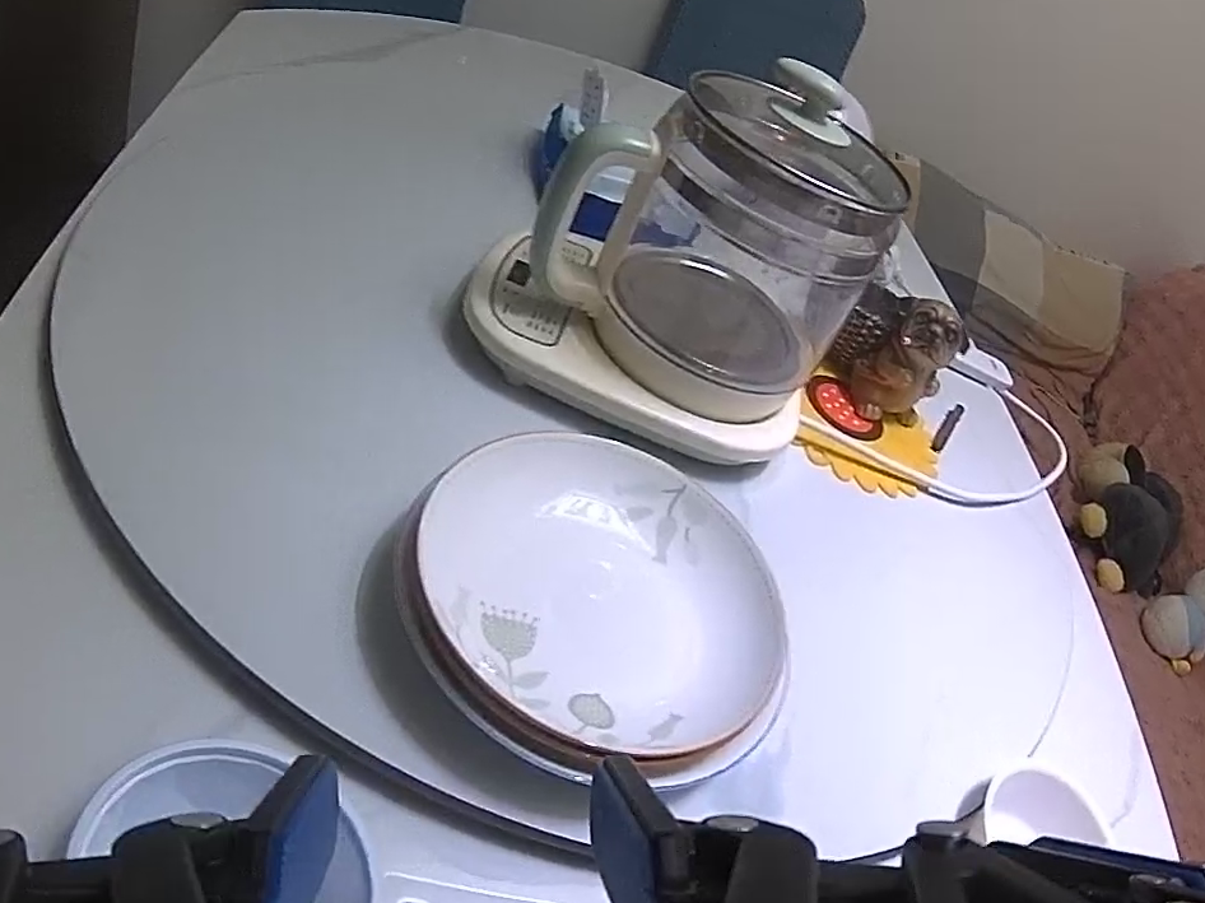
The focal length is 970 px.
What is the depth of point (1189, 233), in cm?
172.4
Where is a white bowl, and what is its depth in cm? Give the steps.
Pixel: (591, 581)
Edges: (428, 491), (770, 696)
Size in the image = √((770 − 428)² + (696 − 491)²) = 399 px
Physical size ≈ 19.0 cm
Distance from the camera = focal length × physical size / size in the image = 970 × 19.0 / 399 = 46.2 cm
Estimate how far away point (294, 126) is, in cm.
79.2
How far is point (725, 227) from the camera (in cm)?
49.5
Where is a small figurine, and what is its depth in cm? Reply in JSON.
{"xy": [896, 345], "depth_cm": 67.6}
